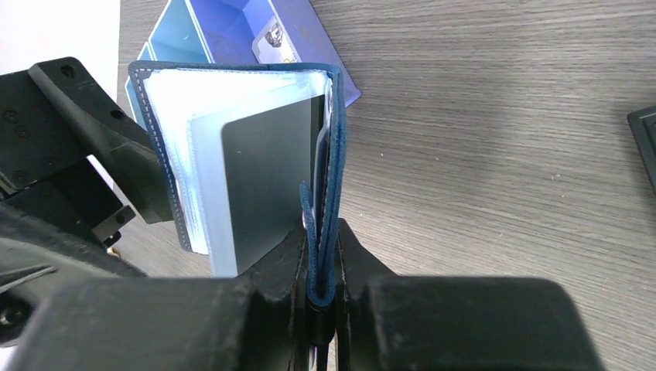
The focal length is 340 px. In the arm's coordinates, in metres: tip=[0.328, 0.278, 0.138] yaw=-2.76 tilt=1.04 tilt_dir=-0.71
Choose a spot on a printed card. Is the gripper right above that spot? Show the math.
Printed card: pixel (275, 42)
Spot straight below the gripper: (428, 209)
Offset right in the image ≈ -0.133 m
Offset up in the image ≈ 0.147 m
Image right, in the arm's axes = (cos(yaw), sin(yaw)) = (cos(-2.76), sin(-2.76)) = (-0.928, -0.372)
Image up, in the arm's axes = (-sin(yaw), cos(yaw)) = (0.372, -0.928)
Move = offset right × image right + offset up × image up = -0.133 × (-0.928, -0.372) + 0.147 × (0.372, -0.928) = (0.178, -0.087) m
Target = tip + move = (0.328, 0.278) + (0.178, -0.087) = (0.506, 0.191) m
Distance to move = √(0.178² + (-0.087)²) = 0.198 m
Lined up (within 0.02 m)? 0.198 ≥ 0.02, so no
